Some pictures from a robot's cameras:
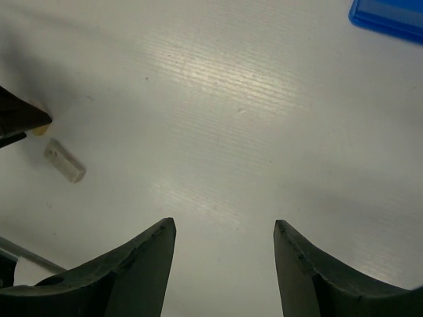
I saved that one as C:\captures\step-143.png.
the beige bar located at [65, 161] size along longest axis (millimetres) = 59
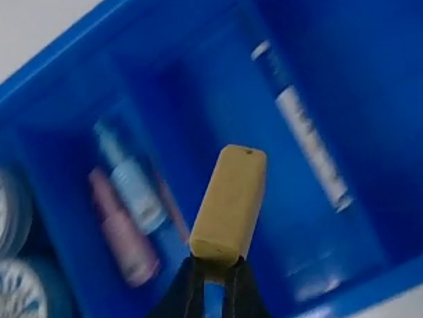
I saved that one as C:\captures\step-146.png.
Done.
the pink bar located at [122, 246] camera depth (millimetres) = 351
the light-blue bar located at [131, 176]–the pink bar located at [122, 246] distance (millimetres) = 45
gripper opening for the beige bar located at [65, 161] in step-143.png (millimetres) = 25
